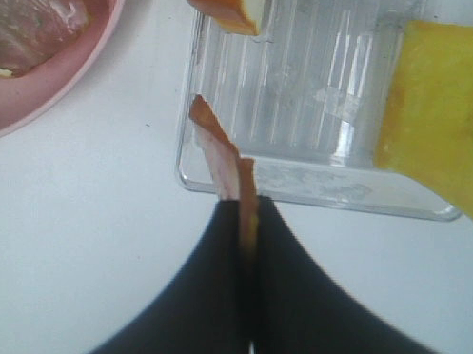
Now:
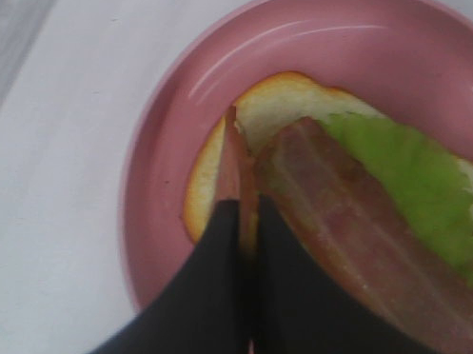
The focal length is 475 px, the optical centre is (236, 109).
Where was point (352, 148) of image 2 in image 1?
out of view
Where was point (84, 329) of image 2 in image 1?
out of view
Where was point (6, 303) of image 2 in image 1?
out of view
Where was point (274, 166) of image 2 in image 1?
out of view
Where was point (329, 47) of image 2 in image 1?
out of view
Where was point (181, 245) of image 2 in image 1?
out of view
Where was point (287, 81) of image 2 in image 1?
out of view
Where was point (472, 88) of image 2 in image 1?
out of view
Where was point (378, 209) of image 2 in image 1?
out of view
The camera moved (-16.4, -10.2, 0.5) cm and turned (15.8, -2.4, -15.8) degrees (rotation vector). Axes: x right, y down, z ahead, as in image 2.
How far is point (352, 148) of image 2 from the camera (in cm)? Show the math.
Match in image 1: out of view, so can't triangulate
Depth: about 21.9 cm
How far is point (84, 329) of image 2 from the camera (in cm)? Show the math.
Match in image 1: out of view, so can't triangulate
Depth: about 23.2 cm
